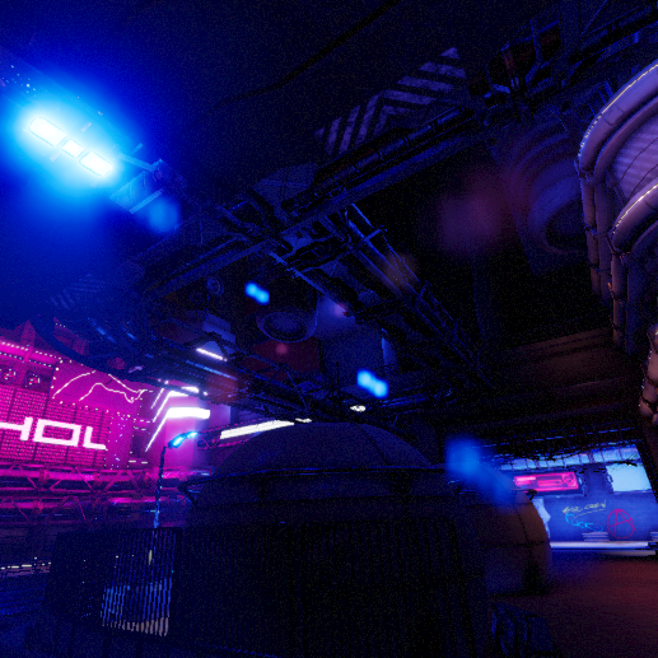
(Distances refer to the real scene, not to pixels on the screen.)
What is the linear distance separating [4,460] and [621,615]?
42439 mm

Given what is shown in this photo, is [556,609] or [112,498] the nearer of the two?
[556,609]

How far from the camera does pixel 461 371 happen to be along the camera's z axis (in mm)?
25196

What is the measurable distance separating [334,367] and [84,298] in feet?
150

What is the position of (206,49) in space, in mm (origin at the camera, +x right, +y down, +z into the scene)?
(-943, -2144, 3088)

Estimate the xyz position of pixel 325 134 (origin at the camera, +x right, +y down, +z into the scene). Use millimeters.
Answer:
(-46, -1804, 3794)

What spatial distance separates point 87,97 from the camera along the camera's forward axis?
307 centimetres

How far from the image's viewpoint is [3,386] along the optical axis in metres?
35.0

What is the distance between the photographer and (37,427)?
3645 centimetres

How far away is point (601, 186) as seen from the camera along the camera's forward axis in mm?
20479

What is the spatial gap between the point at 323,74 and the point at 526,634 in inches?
423

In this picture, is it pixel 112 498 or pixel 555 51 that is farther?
pixel 112 498

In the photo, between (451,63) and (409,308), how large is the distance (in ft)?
46.6

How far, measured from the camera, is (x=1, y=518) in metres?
32.4

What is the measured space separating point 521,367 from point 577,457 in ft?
59.8

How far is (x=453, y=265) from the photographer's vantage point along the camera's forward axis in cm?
5258

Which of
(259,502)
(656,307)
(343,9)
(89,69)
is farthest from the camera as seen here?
(656,307)

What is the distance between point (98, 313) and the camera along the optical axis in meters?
11.4

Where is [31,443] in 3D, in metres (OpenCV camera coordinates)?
(-27.27, 10.47, 35.63)

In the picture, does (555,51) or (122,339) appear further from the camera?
(122,339)

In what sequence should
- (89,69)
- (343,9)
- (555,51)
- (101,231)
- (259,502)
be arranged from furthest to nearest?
(259,502), (555,51), (101,231), (89,69), (343,9)

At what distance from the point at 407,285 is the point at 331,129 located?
14.5 m

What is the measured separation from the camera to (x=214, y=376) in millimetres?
18612
